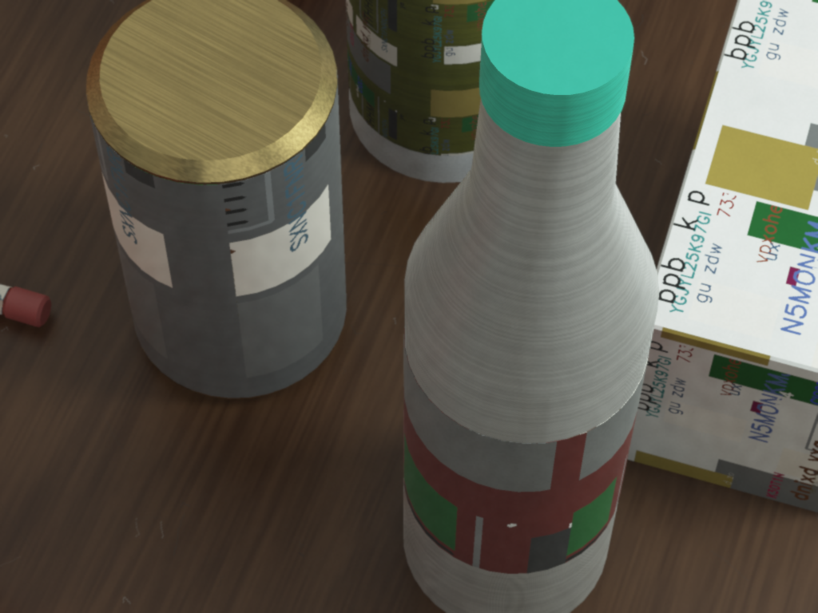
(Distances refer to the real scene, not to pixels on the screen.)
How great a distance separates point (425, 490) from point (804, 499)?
129mm

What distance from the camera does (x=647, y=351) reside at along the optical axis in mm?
490

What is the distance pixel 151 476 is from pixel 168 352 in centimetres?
3.8

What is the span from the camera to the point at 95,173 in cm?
67.0

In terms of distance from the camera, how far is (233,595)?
0.593 metres

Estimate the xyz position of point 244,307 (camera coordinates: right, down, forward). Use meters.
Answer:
(-0.046, 0.000, 0.578)

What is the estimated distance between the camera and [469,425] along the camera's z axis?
0.490m

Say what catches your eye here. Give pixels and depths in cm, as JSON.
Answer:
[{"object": "bottle", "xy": [528, 325], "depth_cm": 45.7}]

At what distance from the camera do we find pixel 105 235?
2.159 feet

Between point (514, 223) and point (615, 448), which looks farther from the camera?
point (615, 448)

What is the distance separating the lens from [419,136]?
0.650 meters

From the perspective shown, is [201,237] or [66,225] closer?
[201,237]

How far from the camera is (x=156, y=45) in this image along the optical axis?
54.3cm

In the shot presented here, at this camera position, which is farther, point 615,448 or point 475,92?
point 475,92

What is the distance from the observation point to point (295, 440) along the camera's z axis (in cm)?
61.9

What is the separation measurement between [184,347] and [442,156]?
112 mm

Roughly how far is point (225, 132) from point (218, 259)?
0.042m

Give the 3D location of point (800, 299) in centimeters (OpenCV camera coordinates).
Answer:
(10.6, -0.2, 55.5)
